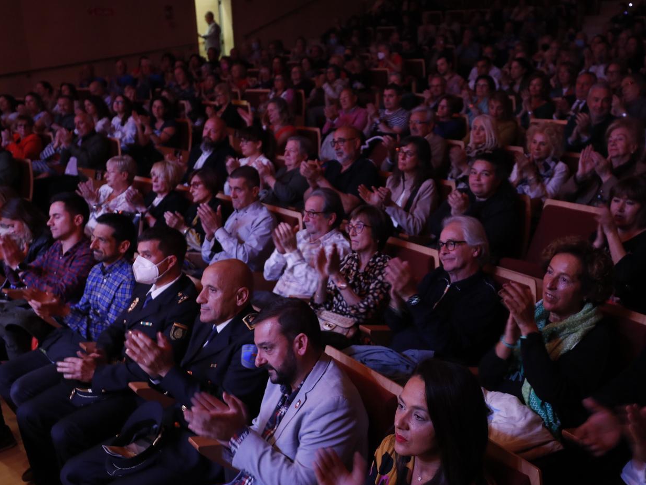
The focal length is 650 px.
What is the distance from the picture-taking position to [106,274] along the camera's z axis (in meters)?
2.75

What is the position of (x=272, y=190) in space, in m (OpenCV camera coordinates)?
(-0.31, -0.32, 4.06)

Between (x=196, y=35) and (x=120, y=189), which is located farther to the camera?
(x=196, y=35)

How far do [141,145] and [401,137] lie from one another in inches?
83.9

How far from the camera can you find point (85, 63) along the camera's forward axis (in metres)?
10.7

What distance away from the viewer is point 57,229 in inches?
117

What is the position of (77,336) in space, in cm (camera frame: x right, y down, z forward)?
(-97, 37, 270)

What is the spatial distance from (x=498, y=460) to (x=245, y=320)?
3.39 ft

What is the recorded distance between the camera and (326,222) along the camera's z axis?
9.38ft

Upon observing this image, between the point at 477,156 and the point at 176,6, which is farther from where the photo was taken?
the point at 176,6

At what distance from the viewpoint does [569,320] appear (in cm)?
184

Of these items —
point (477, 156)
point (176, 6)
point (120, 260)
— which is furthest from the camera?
point (176, 6)

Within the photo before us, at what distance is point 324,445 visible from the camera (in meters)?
1.57

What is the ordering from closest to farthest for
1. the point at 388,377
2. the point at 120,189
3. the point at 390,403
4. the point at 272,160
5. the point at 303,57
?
the point at 390,403, the point at 388,377, the point at 120,189, the point at 272,160, the point at 303,57

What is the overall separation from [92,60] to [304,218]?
29.6 ft

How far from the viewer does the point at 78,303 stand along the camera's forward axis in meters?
2.85

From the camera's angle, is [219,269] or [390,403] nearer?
[390,403]

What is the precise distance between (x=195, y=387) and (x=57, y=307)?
1.09 meters

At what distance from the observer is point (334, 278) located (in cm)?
256

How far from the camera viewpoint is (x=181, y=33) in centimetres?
1200

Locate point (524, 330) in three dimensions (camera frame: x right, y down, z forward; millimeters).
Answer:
(566, 248, 1787)

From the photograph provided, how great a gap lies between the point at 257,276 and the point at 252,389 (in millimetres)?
1196

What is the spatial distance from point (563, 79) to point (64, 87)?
17.2ft
